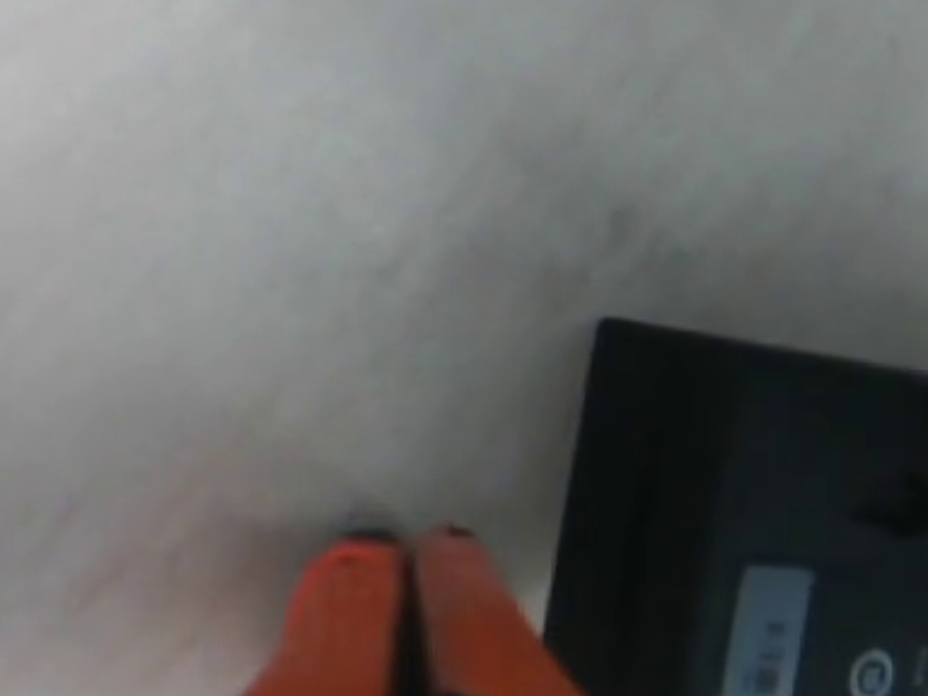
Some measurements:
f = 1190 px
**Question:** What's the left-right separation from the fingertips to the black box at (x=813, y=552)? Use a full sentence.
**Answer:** To line the gripper up with the black box at (x=813, y=552), it needs to move 3.9 cm to the right.

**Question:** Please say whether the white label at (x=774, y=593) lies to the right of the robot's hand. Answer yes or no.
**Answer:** Yes

